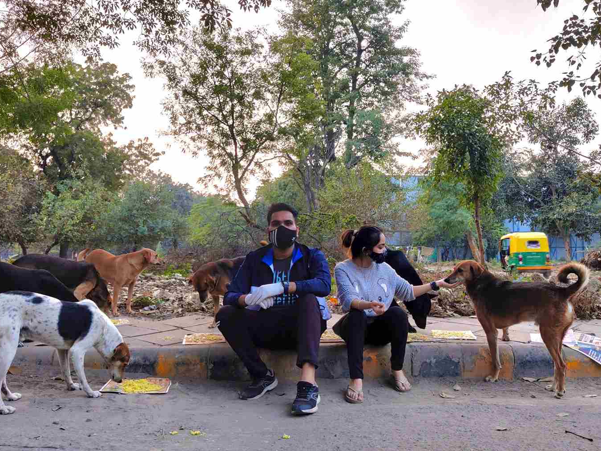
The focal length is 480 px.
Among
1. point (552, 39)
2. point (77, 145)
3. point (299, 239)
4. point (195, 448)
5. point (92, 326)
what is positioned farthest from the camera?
point (77, 145)

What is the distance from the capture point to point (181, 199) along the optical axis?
53362 millimetres

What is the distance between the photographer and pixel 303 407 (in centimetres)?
353

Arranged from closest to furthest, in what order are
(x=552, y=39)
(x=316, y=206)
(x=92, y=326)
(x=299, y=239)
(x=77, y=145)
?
(x=92, y=326), (x=552, y=39), (x=299, y=239), (x=316, y=206), (x=77, y=145)

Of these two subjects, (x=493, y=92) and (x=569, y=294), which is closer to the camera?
(x=569, y=294)

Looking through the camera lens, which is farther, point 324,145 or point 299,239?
point 324,145

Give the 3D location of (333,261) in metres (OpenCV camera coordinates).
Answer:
(0.87, 0.94, 12.68)

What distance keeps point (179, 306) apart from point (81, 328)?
397 centimetres

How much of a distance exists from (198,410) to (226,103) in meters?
13.8

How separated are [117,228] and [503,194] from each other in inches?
890

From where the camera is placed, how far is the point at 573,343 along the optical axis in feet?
16.2

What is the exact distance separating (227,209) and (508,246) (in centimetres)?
1243

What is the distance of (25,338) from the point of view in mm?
3778

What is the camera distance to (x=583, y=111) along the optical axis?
87.2 ft

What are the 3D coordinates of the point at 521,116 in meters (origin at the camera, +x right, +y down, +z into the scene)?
(6.08, -2.98, 13.13)

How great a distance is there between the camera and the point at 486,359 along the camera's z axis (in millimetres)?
4761

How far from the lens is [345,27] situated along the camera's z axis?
27315 millimetres

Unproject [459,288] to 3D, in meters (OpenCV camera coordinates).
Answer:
(2.70, 1.07, 8.11)

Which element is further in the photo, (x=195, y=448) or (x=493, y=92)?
(x=493, y=92)

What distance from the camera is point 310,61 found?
56.9 feet

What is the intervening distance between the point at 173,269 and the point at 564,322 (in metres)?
12.4

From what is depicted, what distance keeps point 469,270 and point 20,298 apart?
4060mm

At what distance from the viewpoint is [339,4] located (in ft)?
87.5
